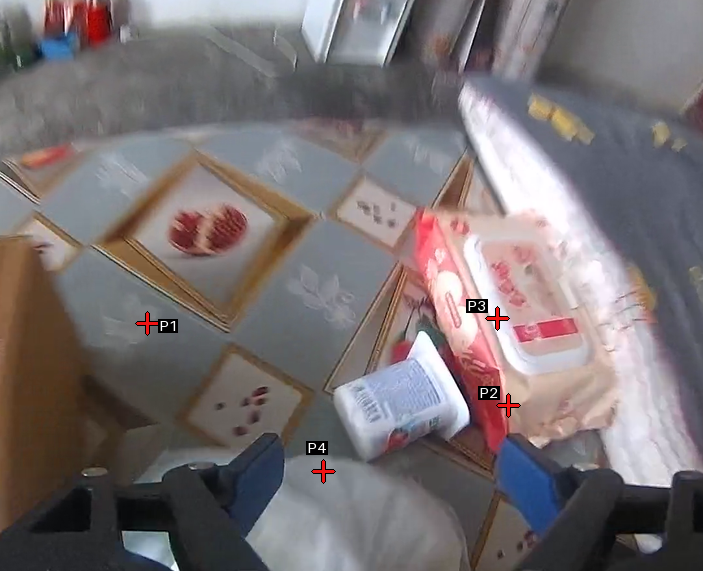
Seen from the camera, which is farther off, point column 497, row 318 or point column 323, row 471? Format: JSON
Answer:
{"value": "point column 497, row 318"}
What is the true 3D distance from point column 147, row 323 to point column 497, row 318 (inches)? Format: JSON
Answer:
{"value_in": 9}
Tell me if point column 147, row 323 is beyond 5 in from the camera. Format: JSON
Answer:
{"value": true}
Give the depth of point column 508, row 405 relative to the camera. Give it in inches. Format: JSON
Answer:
{"value_in": 11}
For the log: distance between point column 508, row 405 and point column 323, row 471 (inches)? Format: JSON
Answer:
{"value_in": 5}
